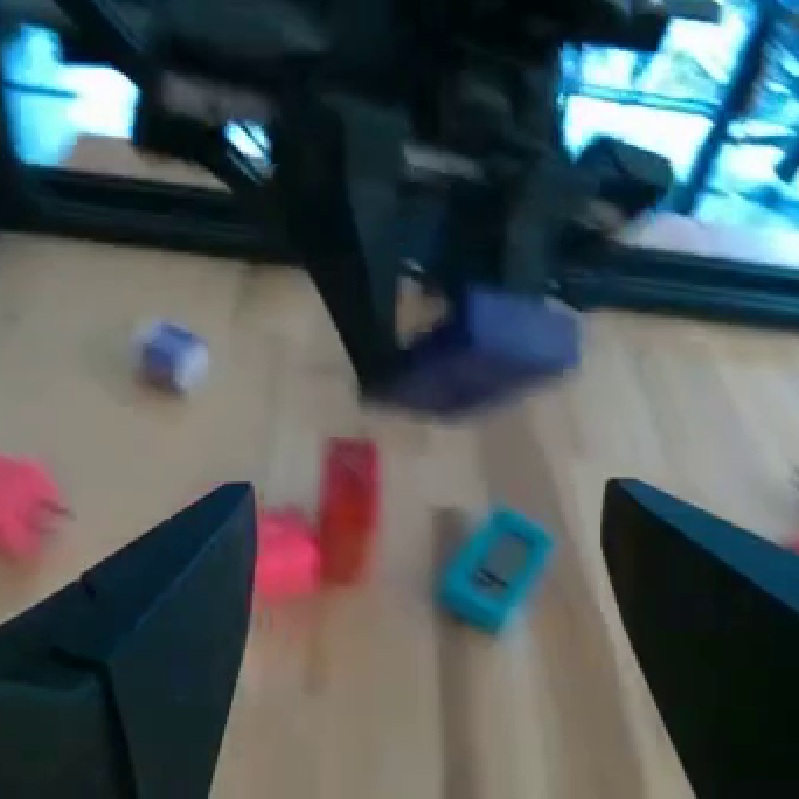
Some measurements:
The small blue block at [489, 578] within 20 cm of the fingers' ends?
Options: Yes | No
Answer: No
